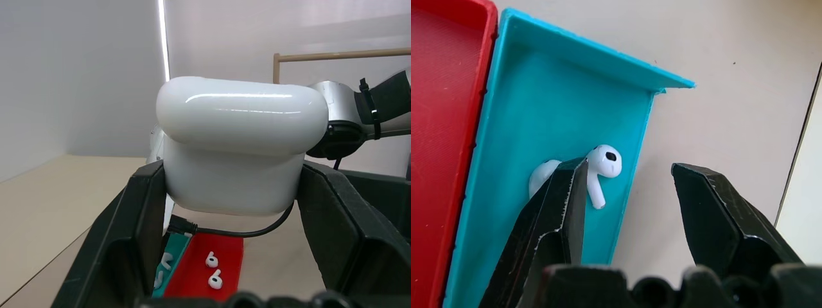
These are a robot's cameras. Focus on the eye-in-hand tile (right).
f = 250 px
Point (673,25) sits 124 mm from the camera.
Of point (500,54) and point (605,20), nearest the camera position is point (500,54).
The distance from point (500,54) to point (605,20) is 56 mm.
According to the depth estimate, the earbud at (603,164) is 107 mm from the camera.
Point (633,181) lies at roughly 127 mm from the camera.
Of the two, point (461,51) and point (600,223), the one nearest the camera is point (461,51).
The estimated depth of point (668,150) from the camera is 133 mm.
